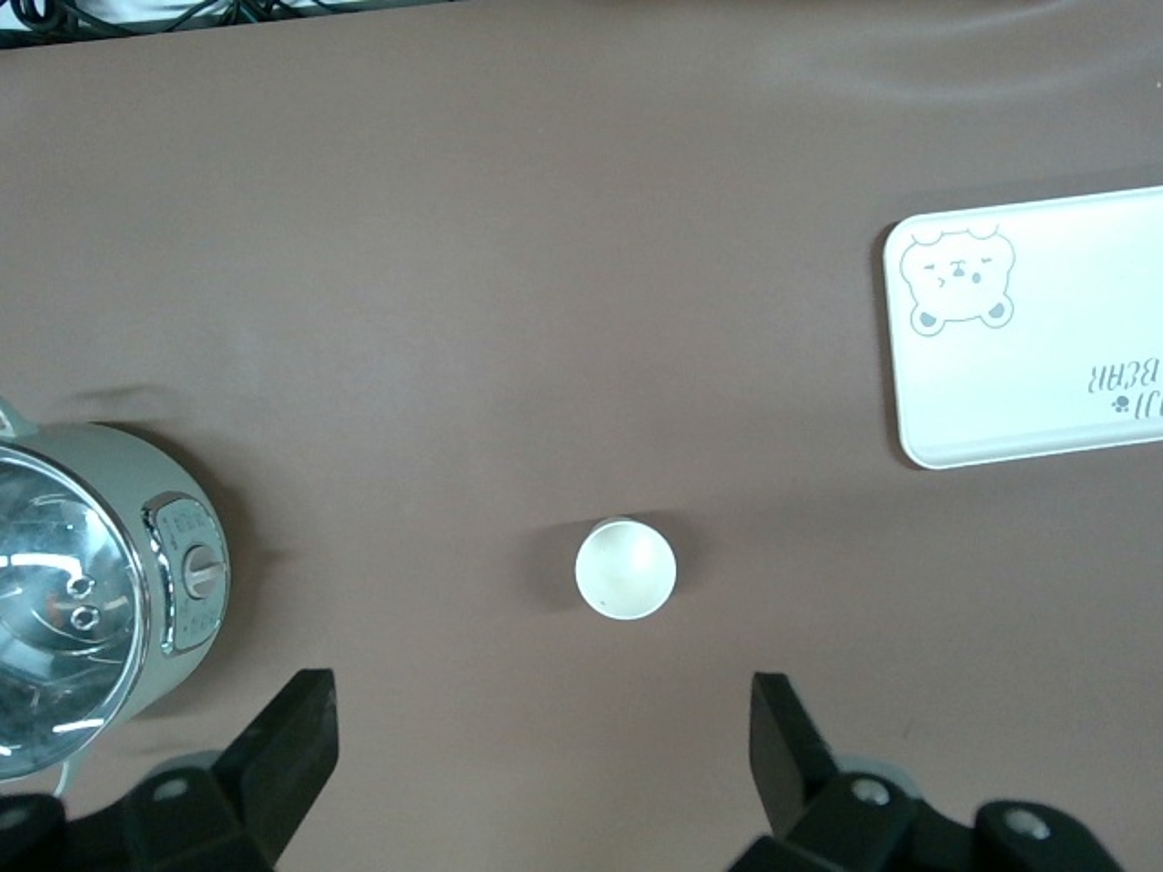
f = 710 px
What's the actual width across the cup?
approx. 8.1 cm
In this picture, how far from the camera is the bear tray?
approx. 62.1 cm
